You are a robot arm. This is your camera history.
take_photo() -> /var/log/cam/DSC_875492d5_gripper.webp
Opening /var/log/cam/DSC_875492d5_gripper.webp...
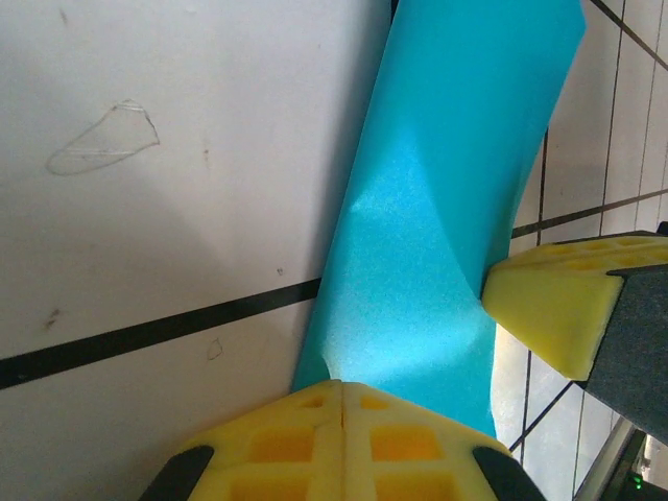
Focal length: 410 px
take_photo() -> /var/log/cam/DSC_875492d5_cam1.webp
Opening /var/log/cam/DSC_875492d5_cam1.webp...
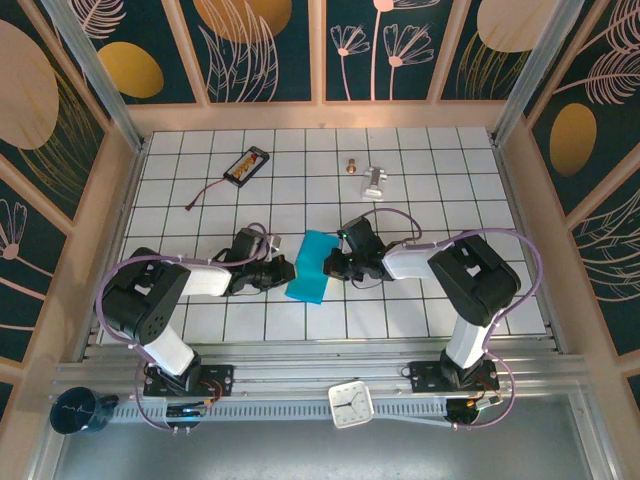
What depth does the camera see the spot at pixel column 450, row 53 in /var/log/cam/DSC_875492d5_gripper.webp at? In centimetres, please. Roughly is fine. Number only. 11
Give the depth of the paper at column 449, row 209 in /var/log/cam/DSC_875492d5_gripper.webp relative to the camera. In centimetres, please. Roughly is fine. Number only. 12
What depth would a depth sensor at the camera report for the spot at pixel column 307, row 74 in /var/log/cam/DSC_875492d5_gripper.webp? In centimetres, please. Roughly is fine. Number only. 8
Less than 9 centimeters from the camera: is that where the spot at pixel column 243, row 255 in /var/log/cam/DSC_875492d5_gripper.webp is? yep
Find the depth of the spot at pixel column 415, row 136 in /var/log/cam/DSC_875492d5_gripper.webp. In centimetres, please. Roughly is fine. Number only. 10
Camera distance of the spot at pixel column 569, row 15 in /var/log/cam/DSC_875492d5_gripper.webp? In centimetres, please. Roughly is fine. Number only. 16
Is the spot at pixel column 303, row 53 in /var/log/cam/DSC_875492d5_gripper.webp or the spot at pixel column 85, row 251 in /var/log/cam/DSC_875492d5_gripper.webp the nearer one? spot at pixel column 85, row 251 in /var/log/cam/DSC_875492d5_gripper.webp
